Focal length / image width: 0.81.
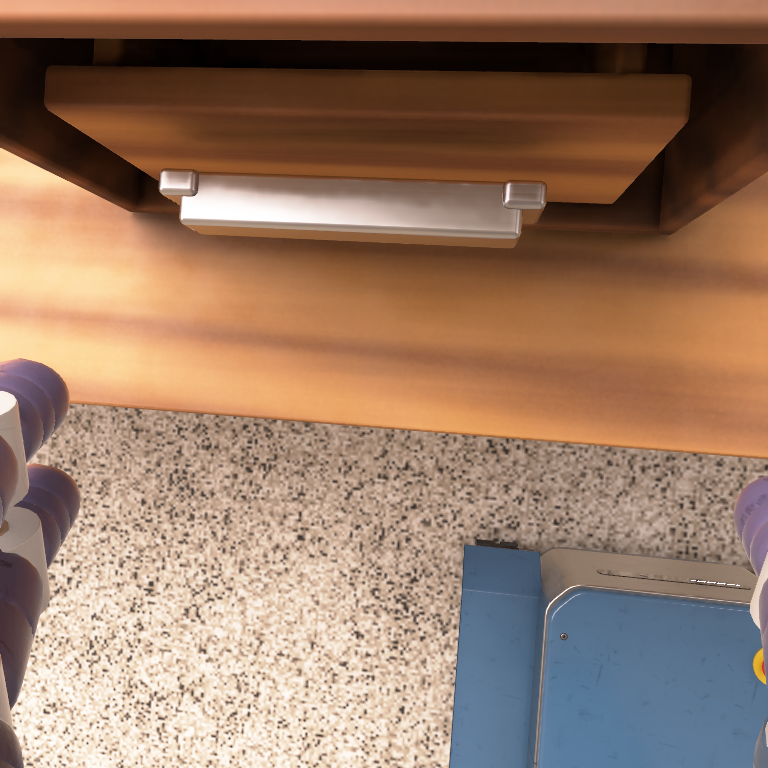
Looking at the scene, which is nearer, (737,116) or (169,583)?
(737,116)

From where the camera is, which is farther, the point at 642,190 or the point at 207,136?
the point at 642,190

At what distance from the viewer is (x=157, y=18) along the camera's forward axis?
0.121 meters

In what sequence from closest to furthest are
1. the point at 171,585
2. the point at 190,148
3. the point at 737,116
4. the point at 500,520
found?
the point at 737,116, the point at 190,148, the point at 500,520, the point at 171,585

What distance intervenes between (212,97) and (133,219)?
0.132m

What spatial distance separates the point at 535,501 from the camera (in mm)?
998

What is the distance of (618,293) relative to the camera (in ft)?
0.872

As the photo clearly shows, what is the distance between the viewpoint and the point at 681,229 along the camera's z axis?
0.262 m

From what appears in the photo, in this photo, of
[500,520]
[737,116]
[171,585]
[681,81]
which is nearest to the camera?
[681,81]

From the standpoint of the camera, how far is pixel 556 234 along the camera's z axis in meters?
0.268

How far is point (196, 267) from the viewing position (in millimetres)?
287

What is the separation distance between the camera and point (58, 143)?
0.738 feet

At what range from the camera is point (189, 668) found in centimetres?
107.0

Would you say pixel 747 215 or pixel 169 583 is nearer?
pixel 747 215

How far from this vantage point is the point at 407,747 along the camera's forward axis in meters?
1.028

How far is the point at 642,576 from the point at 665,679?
11.9cm

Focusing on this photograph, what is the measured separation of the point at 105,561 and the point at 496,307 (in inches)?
40.42

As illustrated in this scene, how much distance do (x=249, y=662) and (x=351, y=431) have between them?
0.427 meters

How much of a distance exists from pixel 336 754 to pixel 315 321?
996 millimetres

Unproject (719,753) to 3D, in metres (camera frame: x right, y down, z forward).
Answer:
(0.381, 0.420, 0.715)

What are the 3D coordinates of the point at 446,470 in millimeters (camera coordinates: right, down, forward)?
(101, 139, 1013)

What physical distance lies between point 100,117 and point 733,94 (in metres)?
0.190

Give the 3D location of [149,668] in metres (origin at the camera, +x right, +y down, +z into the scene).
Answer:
(-0.401, 0.487, 1.078)
